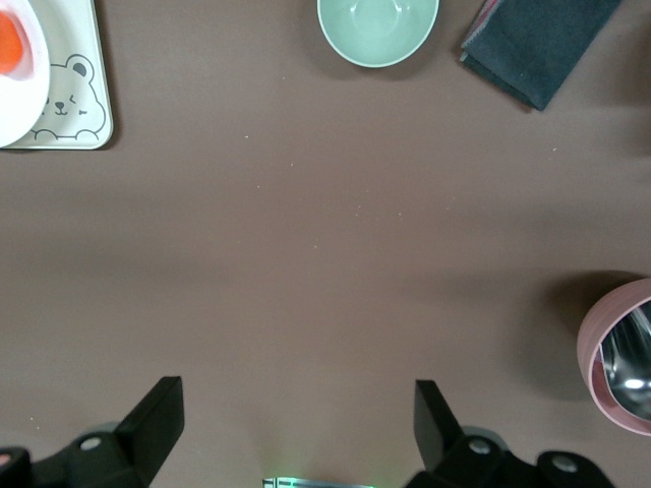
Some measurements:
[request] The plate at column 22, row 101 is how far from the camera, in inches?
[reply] 19.6 inches.
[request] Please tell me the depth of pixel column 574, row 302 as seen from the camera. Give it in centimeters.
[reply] That's 52.1 centimeters.
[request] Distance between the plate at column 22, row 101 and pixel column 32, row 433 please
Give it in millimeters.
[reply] About 553 millimeters, straight-line.
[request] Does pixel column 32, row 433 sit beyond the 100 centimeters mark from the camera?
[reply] No.
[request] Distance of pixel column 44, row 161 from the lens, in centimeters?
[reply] That's 52.3 centimeters.
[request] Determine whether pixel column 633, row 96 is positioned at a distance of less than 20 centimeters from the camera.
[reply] No.
